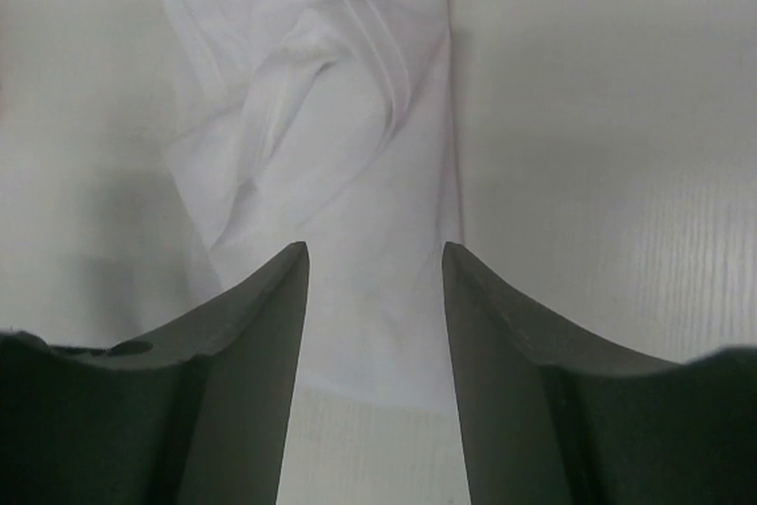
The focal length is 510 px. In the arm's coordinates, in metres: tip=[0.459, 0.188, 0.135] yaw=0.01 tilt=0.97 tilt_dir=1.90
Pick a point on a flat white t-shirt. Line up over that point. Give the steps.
Flat white t-shirt: pixel (336, 110)
Where the gripper would land: (476, 232)
Gap right in the image ~ -0.077 m
Gap up in the image ~ 0.068 m
Image right, in the arm's axes = (cos(yaw), sin(yaw)) = (cos(0.01), sin(0.01)) = (1.000, 0.010)
Image up, in the arm's axes = (-sin(yaw), cos(yaw)) = (-0.010, 1.000)
Move = gap right * image right + gap up * image up = -0.077 * (1.000, 0.010) + 0.068 * (-0.010, 1.000) = (-0.078, 0.067) m
Goal = tip + move = (0.459, 0.188) + (-0.078, 0.067) = (0.381, 0.255) m
Distance to move = sqrt((-0.078)**2 + 0.067**2) = 0.103 m
Lined up already (within 0.02 m)? 0.103 >= 0.02, so no
